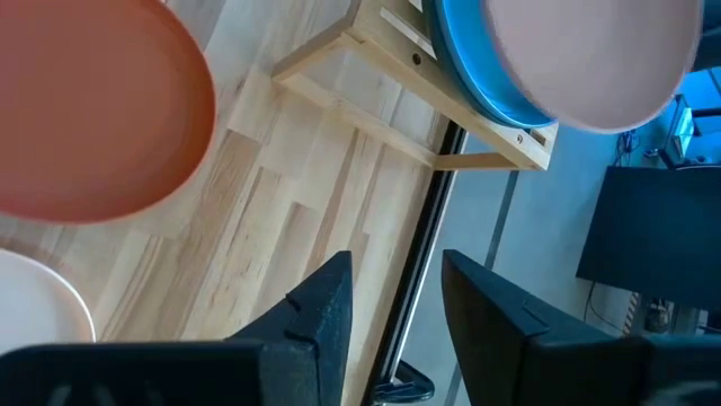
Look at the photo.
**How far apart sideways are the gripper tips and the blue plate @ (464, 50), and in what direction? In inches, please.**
2.0 inches right

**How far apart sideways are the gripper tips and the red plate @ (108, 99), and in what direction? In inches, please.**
8.9 inches left

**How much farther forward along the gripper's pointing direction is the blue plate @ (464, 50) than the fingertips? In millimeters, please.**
153 millimeters

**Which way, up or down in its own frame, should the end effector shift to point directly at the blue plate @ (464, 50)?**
up

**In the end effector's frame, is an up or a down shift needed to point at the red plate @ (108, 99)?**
up

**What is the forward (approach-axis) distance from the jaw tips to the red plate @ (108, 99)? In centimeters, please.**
21.6 centimeters

